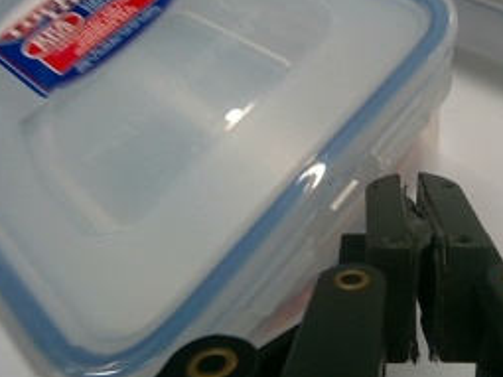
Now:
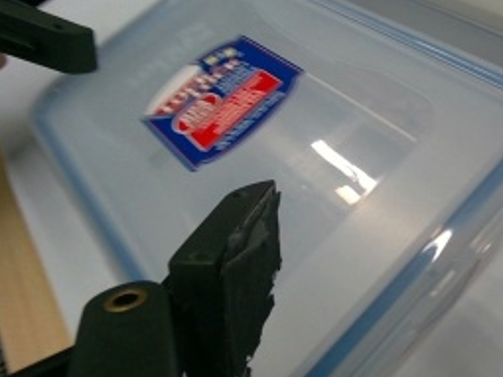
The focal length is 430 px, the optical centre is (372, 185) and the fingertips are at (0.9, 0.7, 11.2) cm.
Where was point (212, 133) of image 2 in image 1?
[71, 54]
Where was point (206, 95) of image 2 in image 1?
[65, 16]
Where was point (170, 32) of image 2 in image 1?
out of view
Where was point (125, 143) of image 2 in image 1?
out of view
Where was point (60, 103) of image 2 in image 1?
out of view
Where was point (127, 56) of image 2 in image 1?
out of view
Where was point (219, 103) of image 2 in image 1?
[82, 23]
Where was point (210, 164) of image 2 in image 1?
[64, 88]
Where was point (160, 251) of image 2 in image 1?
[1, 193]
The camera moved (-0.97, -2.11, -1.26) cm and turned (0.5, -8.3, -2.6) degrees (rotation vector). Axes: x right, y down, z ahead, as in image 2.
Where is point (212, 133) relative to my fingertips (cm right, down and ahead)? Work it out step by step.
Match in image 1: (71, 54)
Lens distortion: small
Corrected for the turn = (71, 54) rotated by (-0.5, 8.3, 2.6) degrees = (162, 58)
Disparity in y = 58 − 133 = -75 px
Pixels from centre = 58 − 185 = -127 px
Depth = (focal length × move down − pixels from centre × move ahead) ÷ disparity = (430 × (-2.11) − (-127) × (-1.26)) ÷ (-75) = (-907.3 − 160.02) ÷ (-75) = -1067.32 ÷ (-75) = 14.2 cm
Right of the camera = (x − centre x) × depth ÷ focal length = (212 − 372) × 14.2 ÷ 430 = -5.3 cm
Down from the camera = (y − centre y) × depth ÷ focal length = (133 − 185) × 14.2 ÷ 430 = -1.7 cm
Offset = (right, down, depth) − fingertips = (-5.3, -1.7, 14.2) − (0.9, 0.7, 11.2) = (-6.2, -2.4, 3.0) cm
Between the fingers? no
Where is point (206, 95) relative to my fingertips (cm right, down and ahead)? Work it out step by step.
Match in image 1: (65, 16)
Lens distortion: small
Corrected for the turn = (65, 16) rotated by (-0.5, 8.3, 2.6) degrees = (158, 23)
Disparity in y = 23 − 95 = -72 px
Pixels from centre = 23 − 185 = -162 px
Depth = (focal length × move down − pixels from centre × move ahead) ÷ disparity = (430 × (-2.11) − (-162) × (-1.26)) ÷ (-72) = (-907.3 − 204.12) ÷ (-72) = -1111.42 ÷ (-72) = 15.4 cm
Right of the camera = (x − centre x) × depth ÷ focal length = (206 − 372) × 15.4 ÷ 430 = -5.9 cm
Down from the camera = (y − centre y) × depth ÷ focal length = (95 − 185) × 15.4 ÷ 430 = -3.2 cm
Offset = (right, down, depth) − fingertips = (-5.9, -3.2, 15.4) − (0.9, 0.7, 11.2) = (-6.8, -3.9, 4.2) cm
Between the fingers? no
